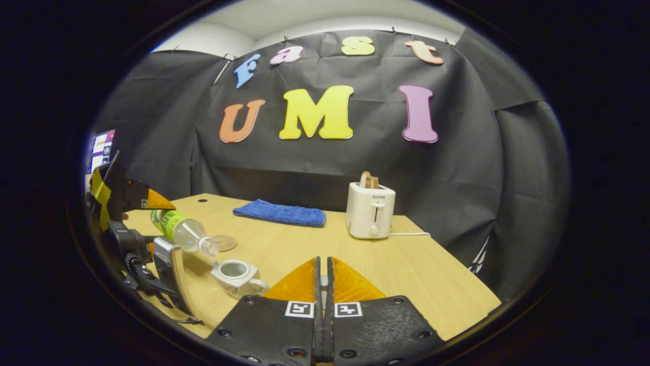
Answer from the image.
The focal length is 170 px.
Q1. Point (231,135) from point (370,112), distance?
A: 30.1 inches B: 15.4 inches
A1. A

Q2. I'd like to know the distance between point (335,160) and point (252,258).
A: 32.4 inches B: 20.6 inches
A2. B

Q3. Guess how far point (252,258) is from the lens.
A: 20.9 inches B: 11.7 inches
A3. B

Q4. If you stretched a string from point (423,153) straight to point (403,202), how long would it be?
A: 2.3 inches B: 4.7 inches C: 20.1 inches D: 9.7 inches
A4. D

Q5. Point (231,135) is how far from the camera?
A: 30.6 inches B: 66.8 inches C: 14.0 inches D: 6.4 inches
A5. A

